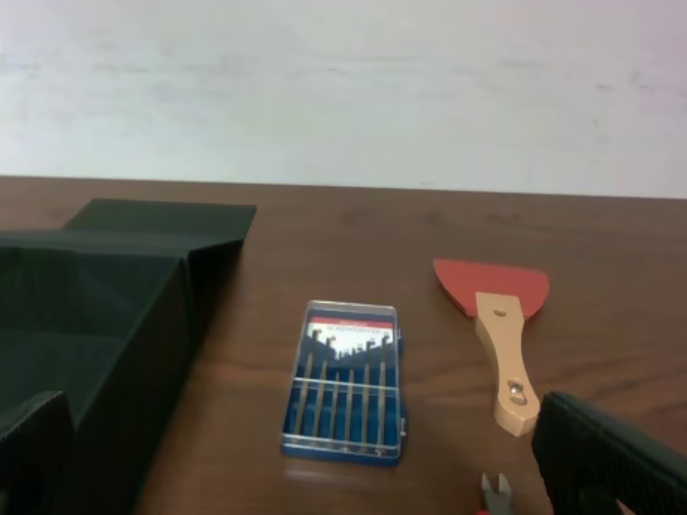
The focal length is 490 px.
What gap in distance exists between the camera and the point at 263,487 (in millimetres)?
263

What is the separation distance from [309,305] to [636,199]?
44.8 centimetres

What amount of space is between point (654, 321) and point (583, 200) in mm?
237

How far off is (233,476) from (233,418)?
41 mm

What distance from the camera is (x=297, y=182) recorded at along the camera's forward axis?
0.597 m

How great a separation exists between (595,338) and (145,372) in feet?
1.074

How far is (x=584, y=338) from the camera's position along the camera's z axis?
1.269 ft

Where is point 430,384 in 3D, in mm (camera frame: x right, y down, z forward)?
(59, 86, 337)

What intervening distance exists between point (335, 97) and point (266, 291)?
0.249 m

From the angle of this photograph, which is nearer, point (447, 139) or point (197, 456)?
point (197, 456)

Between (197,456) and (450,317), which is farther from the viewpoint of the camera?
(450,317)

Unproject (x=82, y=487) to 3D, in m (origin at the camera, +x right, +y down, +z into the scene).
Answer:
(-0.107, 0.094, 0.189)

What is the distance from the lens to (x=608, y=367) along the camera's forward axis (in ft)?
1.183

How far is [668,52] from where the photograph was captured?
0.520 metres

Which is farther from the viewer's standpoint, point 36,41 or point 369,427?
point 36,41

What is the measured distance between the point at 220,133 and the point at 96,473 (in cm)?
43.9

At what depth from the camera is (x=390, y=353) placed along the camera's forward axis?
354 millimetres

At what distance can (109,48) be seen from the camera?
1.691 feet

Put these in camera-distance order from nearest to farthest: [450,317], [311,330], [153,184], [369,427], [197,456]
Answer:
[197,456]
[369,427]
[311,330]
[450,317]
[153,184]

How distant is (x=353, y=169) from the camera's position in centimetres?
58.6

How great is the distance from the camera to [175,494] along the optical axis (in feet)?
0.834

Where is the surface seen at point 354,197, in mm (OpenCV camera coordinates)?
(12, -72, 588)

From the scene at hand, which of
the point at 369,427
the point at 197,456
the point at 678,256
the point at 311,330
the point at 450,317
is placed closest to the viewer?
the point at 197,456
